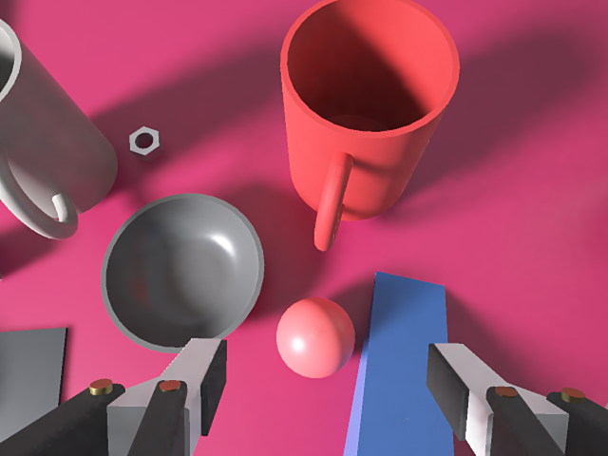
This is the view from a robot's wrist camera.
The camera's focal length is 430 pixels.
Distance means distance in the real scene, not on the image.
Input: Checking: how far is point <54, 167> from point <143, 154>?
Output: 60 mm
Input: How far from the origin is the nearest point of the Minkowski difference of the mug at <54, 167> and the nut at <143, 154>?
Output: 13 mm
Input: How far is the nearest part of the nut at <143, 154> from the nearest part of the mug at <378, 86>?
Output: 88 mm
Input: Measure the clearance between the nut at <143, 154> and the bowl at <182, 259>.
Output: 47 mm
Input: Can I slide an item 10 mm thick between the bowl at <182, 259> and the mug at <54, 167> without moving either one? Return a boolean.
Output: True
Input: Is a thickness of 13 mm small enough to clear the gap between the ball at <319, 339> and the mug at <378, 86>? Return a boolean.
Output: True
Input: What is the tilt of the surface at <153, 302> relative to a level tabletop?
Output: 30 deg
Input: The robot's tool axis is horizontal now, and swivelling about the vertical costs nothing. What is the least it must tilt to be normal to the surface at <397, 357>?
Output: 60 deg
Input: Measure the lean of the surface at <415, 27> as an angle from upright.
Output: 0 deg
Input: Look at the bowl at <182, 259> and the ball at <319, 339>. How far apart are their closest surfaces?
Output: 17 mm
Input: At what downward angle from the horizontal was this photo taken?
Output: 71 deg
